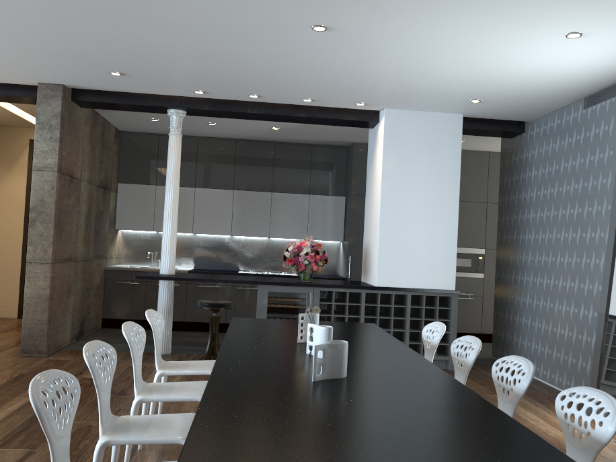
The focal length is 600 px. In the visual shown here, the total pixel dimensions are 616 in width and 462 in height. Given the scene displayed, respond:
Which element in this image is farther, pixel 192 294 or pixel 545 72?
pixel 192 294

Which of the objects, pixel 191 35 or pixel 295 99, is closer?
pixel 191 35

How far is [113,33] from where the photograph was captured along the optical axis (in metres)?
4.86

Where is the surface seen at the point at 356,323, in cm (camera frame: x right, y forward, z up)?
(40, 495, -77)

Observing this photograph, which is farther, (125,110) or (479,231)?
(479,231)

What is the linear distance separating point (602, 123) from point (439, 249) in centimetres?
218

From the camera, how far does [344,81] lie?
5.89 m

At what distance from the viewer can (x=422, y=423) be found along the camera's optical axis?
215cm

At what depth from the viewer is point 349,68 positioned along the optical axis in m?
5.46

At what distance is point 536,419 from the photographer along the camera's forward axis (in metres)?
5.00

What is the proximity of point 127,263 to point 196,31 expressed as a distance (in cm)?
569

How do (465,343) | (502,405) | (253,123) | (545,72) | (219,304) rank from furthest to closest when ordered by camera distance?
1. (253,123)
2. (219,304)
3. (545,72)
4. (465,343)
5. (502,405)

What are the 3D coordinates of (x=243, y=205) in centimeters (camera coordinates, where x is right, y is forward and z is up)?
(-101, 940, 40)

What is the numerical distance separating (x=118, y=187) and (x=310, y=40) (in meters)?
5.43

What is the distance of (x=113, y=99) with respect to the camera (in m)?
6.93

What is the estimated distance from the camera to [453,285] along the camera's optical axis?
691cm

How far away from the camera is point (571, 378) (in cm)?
593

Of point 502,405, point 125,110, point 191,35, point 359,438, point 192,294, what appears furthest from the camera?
point 192,294

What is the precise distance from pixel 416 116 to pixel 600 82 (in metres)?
2.05

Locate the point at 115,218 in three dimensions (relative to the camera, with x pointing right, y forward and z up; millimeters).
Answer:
(-2973, 9234, 197)

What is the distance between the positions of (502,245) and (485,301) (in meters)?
1.71

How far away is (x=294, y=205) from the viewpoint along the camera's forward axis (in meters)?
9.47

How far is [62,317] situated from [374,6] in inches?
201
